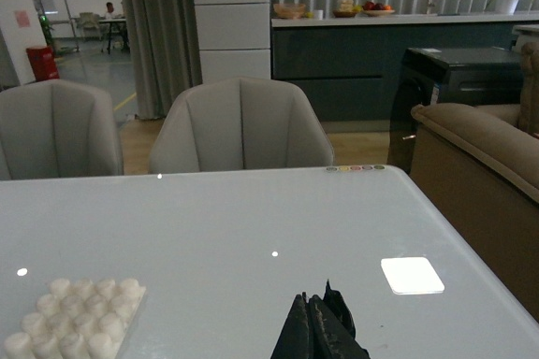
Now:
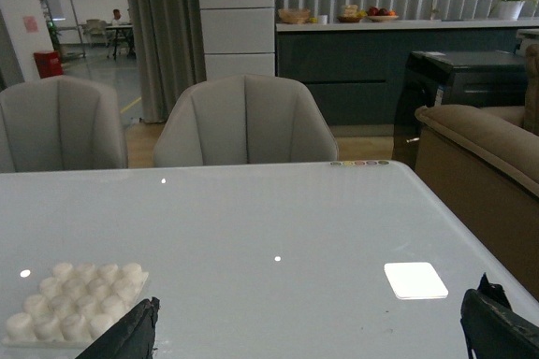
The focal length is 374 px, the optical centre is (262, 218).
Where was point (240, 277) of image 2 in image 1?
[236, 290]
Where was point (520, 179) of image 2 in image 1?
[515, 181]
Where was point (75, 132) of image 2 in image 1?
[70, 136]
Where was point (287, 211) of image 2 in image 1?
[283, 220]
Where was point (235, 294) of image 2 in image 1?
[232, 308]
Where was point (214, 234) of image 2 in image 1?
[211, 244]
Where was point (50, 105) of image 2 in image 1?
[45, 109]
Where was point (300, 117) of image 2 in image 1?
[296, 121]
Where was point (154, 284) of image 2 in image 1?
[152, 298]
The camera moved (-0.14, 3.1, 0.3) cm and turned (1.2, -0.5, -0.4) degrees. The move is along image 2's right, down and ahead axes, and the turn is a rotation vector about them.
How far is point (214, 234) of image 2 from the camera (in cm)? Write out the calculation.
Same point in image 1: (211, 244)
Lens distortion: small
With the camera's turn undone = (211, 244) rotated by (-1.2, 0.5, 0.4) degrees = (214, 252)
Shift in y = 252 − 234 = 18 px
Pixels from centre = 252 − 218 = 34 px
Depth = (focal length × move down − pixels from centre × move ahead) / shift = (374 × 3.1 − 34 × 0.3) / 18 = (1159.4 − 10.2) / 18 = 1149.2 / 18 = 63.8 cm
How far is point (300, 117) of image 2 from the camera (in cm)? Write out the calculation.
Same point in image 1: (296, 121)
Lens distortion: small
With the camera's turn undone = (296, 121) rotated by (-1.2, 0.5, 0.4) degrees = (300, 129)
Shift in y = 129 − 117 = 12 px
Pixels from centre = 129 − 218 = -89 px
Depth = (focal length × move down − pixels from centre × move ahead) / shift = (374 × 3.1 − (-89) × 0.3) / 12 = (1159.4 − (-26.7)) / 12 = 1186.1 / 12 = 98.8 cm
